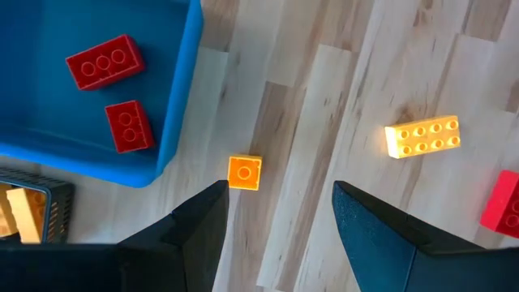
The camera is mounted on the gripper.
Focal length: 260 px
if the hand moves 32 centimetres straight ahead, does it still fall short of the small orange block near (244, 174)
Answer yes or no.
No
how much sideways and how much vertical for the gripper to target the yellow block near (26, 199)
No need to be exact. Say it as you would aloud.
Left by twenty-five centimetres; down by eight centimetres
Give the horizontal offset in the image from the fingertips to the small orange block near (244, 174). No need to be exact. Say it as you would aloud.
Left by three centimetres
Does reaching the blue bin near (54, 132) mean moving the hand left or right?
Left
After a 10 centimetres push forward along its pointing axis, is the end effector still shy of the yellow brick near (426, 136)? Answer yes or no.
Yes
The yellow brick near (426, 136) sideways from the fingers: how far? No need to be exact. Say it as you would aloud.
Right by fifteen centimetres
if the hand moves 7 centimetres straight ahead, does it still fall short of the blue bin near (54, 132)
Answer yes or no.
Yes
